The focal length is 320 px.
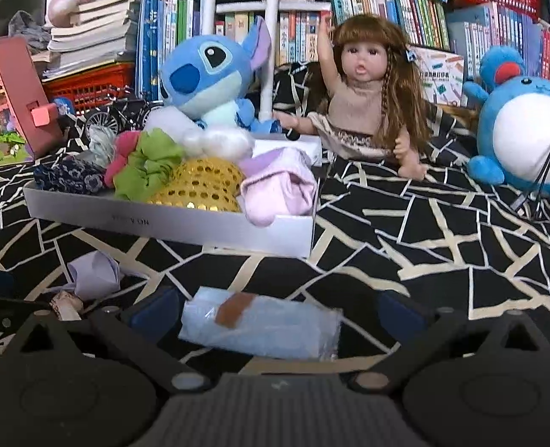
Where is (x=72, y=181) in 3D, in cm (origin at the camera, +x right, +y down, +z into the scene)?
(-21.9, -4.3, 29.0)

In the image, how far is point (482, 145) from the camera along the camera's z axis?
40.0 cm

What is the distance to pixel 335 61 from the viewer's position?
419 millimetres

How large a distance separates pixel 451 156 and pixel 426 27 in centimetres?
27.2

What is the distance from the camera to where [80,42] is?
447 mm

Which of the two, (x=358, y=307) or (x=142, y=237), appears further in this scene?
(x=142, y=237)

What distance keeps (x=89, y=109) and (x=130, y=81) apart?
0.10 meters

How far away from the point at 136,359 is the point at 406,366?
66mm

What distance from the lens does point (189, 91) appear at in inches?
15.81

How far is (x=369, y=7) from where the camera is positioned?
472 millimetres

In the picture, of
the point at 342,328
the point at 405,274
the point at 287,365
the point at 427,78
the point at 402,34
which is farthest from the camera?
the point at 427,78

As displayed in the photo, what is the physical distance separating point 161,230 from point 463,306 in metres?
0.24

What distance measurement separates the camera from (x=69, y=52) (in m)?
0.46

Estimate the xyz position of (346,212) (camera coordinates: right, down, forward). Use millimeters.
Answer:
(69, -10, 302)

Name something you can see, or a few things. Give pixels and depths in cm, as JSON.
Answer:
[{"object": "light blue packet", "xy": [259, 327], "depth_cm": 16.2}]

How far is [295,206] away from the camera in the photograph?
246mm

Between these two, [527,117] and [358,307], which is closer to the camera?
[358,307]

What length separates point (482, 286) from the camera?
0.21 m
